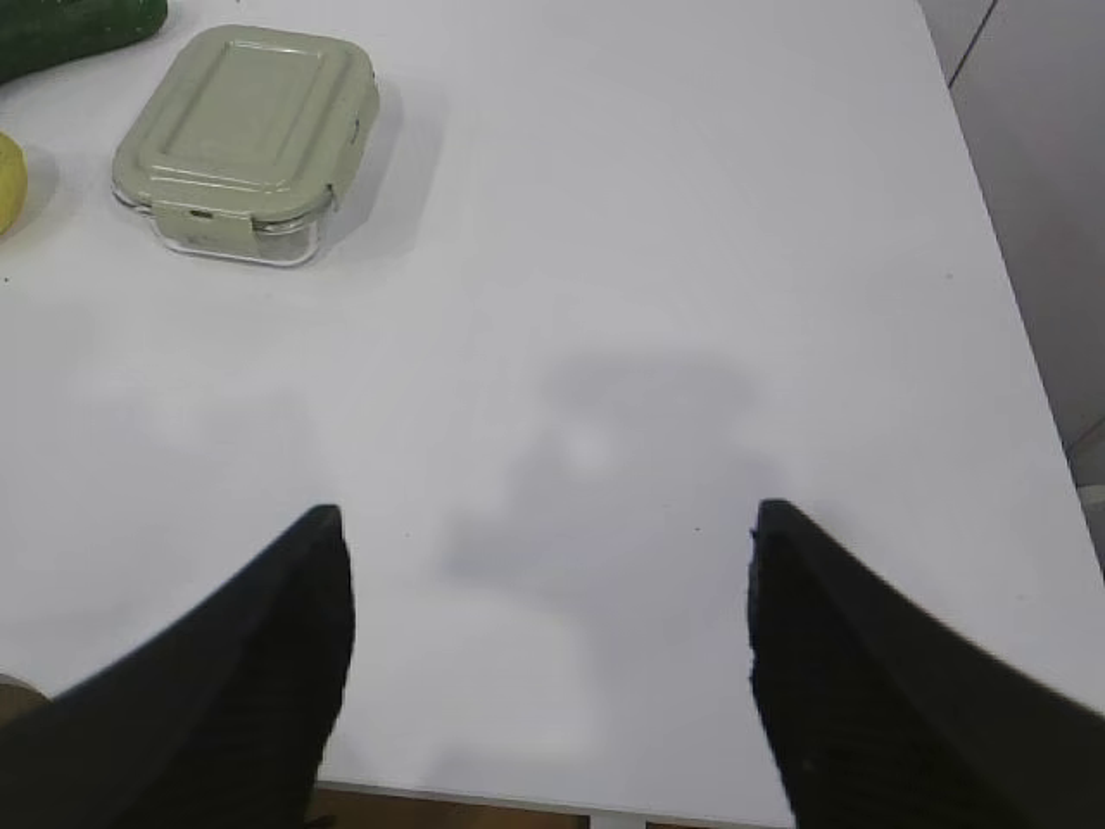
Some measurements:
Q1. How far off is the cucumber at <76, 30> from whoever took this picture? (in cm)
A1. That's 50.6 cm.

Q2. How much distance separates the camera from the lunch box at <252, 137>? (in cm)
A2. The camera is 40.9 cm from the lunch box at <252, 137>.

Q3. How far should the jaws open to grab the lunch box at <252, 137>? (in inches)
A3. Around 4.2 in, I'd say.

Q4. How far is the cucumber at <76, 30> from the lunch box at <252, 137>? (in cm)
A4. Close to 19.2 cm.

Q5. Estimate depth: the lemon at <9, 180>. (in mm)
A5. Approximately 417 mm.

